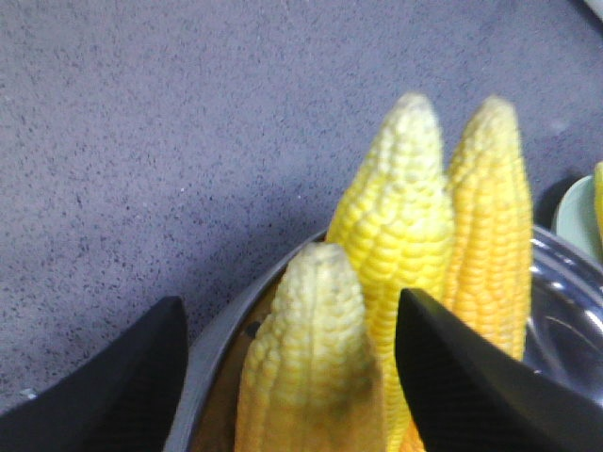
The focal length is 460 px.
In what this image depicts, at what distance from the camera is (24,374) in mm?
255

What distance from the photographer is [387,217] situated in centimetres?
13.9

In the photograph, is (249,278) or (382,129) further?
(249,278)

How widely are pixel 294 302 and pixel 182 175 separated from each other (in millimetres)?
237

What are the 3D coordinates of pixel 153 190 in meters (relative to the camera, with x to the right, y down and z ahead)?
(-0.096, -0.011, 0.325)

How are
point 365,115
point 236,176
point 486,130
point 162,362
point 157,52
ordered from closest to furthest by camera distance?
point 162,362 → point 486,130 → point 236,176 → point 157,52 → point 365,115

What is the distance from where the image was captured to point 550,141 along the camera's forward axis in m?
0.480

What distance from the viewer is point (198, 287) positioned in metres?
0.305

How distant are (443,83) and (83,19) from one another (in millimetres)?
332

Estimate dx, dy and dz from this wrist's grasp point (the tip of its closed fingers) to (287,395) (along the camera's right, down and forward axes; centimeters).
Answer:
(-0.1, 1.8, 0.1)

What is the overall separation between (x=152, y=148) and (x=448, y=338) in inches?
11.35

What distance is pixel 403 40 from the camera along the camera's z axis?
0.482 meters

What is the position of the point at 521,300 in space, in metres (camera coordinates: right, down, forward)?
(0.091, 0.037, 0.187)

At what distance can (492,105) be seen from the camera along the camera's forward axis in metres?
0.176

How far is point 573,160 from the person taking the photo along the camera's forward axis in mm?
477

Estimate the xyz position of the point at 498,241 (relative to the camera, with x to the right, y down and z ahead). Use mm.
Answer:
(78, 13, 177)

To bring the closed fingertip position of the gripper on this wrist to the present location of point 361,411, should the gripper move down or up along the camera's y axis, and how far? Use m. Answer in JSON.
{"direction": "down", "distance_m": 0.025}

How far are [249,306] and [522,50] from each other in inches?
20.15

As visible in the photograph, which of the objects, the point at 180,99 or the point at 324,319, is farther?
the point at 180,99

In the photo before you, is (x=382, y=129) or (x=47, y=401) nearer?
(x=47, y=401)

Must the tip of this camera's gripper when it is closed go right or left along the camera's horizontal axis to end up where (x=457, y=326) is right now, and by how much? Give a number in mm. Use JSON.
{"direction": "right", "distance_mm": 34}

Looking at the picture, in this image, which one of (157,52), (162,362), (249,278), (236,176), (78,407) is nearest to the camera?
(78,407)

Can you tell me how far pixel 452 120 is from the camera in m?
0.450

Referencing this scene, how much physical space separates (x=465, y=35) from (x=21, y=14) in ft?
1.410

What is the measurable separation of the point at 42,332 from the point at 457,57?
451mm

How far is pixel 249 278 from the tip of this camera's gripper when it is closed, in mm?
200

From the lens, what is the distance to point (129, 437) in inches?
3.14
